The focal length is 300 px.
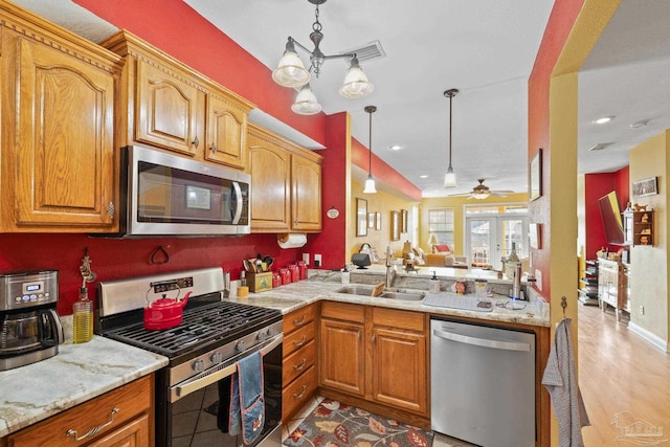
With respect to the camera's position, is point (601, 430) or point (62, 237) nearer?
point (62, 237)

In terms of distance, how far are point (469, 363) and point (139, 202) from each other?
2.14 m

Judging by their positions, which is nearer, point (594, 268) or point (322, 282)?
point (322, 282)

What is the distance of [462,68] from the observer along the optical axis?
2.36m

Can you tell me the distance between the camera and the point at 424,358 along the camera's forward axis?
6.97 ft

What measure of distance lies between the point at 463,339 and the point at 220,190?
6.00ft

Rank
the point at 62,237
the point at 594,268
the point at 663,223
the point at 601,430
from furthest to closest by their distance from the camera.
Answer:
the point at 594,268 > the point at 663,223 > the point at 601,430 > the point at 62,237

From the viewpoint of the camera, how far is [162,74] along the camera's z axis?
1.57 metres

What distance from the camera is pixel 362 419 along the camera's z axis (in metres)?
2.25

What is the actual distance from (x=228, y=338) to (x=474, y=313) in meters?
1.53

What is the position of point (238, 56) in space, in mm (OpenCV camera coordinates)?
(-697, -1206, 2156)

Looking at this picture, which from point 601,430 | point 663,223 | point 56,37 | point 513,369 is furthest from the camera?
point 663,223

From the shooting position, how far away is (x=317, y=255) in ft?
10.6

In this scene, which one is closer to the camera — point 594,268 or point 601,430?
point 601,430

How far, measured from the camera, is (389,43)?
206 cm

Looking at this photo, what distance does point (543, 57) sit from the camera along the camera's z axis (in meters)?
1.92

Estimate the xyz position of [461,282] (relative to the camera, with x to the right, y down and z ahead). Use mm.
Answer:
(1086, 505, 2578)

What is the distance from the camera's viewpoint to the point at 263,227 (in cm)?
243

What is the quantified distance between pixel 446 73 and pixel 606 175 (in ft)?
18.0

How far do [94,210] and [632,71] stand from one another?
3632 mm

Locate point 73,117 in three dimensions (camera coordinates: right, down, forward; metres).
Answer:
(-1.12, -0.46, 1.29)

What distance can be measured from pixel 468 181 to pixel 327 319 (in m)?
6.47

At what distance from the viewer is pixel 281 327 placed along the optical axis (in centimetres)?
196
